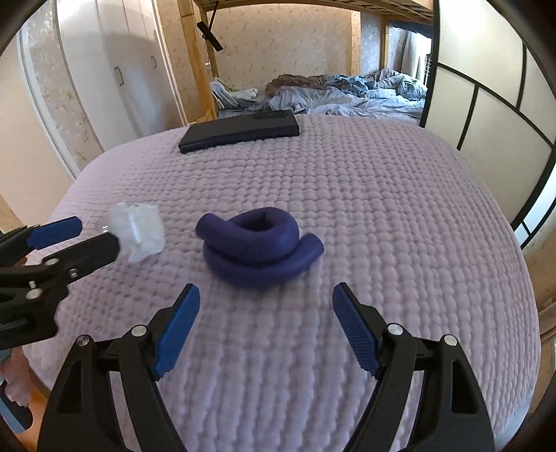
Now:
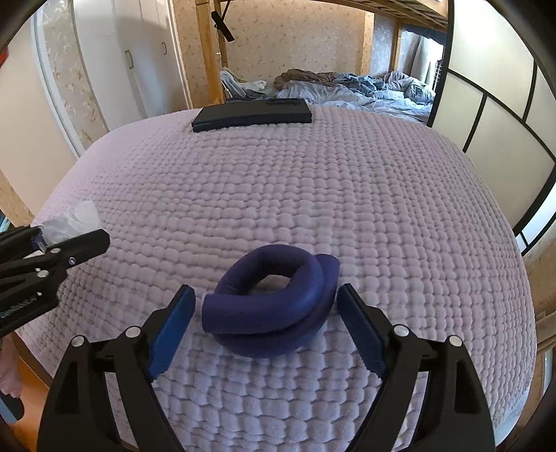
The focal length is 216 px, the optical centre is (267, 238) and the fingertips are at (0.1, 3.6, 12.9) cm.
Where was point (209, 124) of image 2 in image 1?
[196, 145]
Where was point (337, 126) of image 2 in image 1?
[327, 136]
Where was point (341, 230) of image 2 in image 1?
[332, 247]
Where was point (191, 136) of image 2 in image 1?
[179, 158]
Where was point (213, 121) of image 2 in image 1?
[200, 141]
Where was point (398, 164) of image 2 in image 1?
[390, 174]
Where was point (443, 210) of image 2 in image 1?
[441, 220]
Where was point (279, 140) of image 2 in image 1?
[266, 159]
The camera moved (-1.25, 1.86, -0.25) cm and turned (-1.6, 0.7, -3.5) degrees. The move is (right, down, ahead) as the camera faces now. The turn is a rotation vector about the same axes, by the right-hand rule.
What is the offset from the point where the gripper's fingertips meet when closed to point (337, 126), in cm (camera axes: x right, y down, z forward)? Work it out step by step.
In image 1: (327, 136)
Lens distortion: too large to triangulate
Depth ≈ 26.8 cm
Right of the camera ≈ 10.1 cm
Down from the camera ≈ -16.1 cm
From the fingertips = (right, down, depth) - fingertips = (10.1, -16.1, 26.8) - (0.1, 3.6, 12.9) = (10.0, -19.7, 13.9) cm
Is that point where the fingertips would close? no
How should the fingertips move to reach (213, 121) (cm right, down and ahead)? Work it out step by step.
In image 1: (200, 141)
Lens distortion: too large to triangulate
Depth ≈ 27.0 cm
Right of the camera ≈ -7.7 cm
Down from the camera ≈ -16.7 cm
From the fingertips = (right, down, depth) - fingertips = (-7.7, -16.7, 27.0) - (0.1, 3.6, 12.9) = (-7.8, -20.3, 14.1) cm
Is that point where the fingertips would close? no
